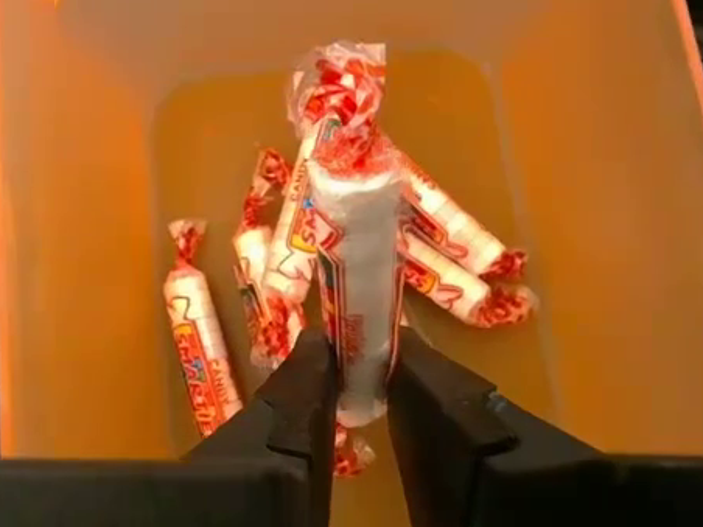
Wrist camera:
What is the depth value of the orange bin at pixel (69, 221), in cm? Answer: 10.3cm
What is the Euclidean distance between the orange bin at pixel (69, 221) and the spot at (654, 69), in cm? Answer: 11.9cm
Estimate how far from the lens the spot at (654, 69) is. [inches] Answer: 3.9in
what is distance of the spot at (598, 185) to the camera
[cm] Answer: 11.9cm
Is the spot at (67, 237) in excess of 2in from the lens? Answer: Yes
